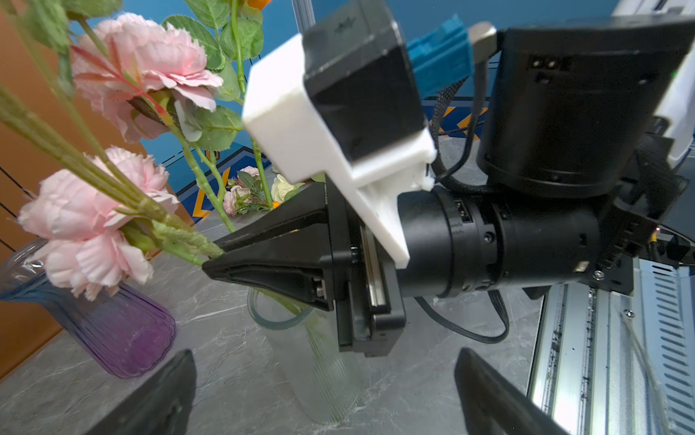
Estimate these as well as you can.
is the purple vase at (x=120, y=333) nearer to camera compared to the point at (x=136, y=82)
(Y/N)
N.
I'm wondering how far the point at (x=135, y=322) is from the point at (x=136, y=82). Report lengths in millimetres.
404 millimetres.
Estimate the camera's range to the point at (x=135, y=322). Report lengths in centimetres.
38.3 centimetres.
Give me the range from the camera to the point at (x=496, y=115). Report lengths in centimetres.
13.0 centimetres.
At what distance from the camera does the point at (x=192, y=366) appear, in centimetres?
8.7 centimetres.
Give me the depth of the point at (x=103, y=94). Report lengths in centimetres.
12.3 centimetres.
